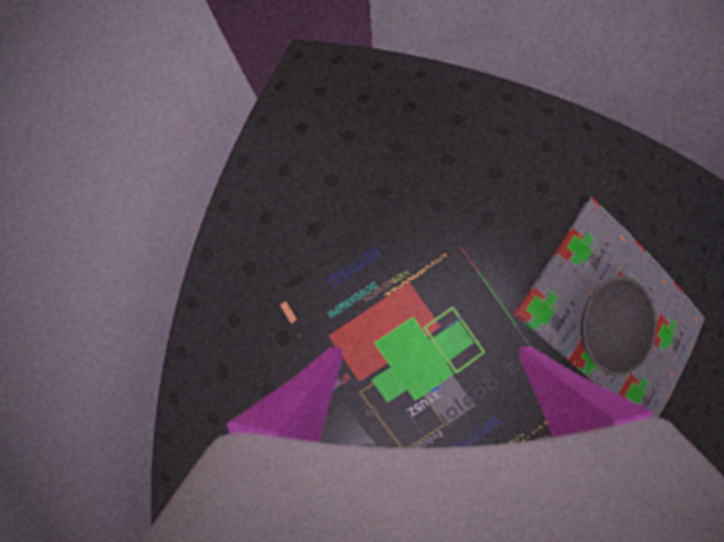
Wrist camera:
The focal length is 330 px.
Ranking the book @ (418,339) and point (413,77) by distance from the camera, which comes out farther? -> point (413,77)
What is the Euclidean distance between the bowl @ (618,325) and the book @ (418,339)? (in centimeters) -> 17
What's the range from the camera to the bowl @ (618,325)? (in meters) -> 0.22
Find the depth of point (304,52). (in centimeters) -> 30
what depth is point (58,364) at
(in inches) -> 9
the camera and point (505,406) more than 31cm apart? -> nope
